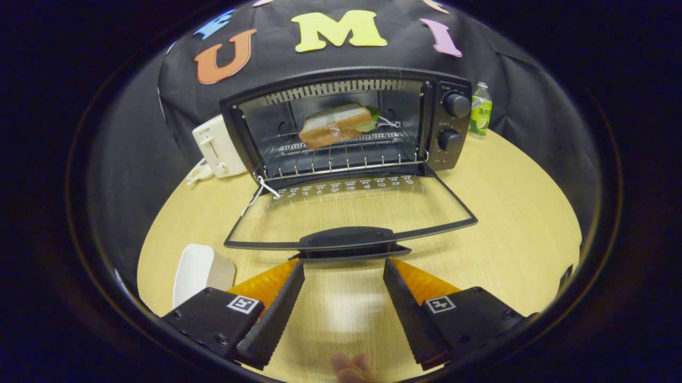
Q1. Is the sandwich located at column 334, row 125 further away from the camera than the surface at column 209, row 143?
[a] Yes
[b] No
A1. [b]

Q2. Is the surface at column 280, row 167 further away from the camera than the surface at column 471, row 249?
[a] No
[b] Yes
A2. [b]

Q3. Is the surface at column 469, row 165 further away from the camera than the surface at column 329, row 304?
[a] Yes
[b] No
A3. [a]

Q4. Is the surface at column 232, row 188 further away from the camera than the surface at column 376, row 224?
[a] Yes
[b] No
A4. [a]

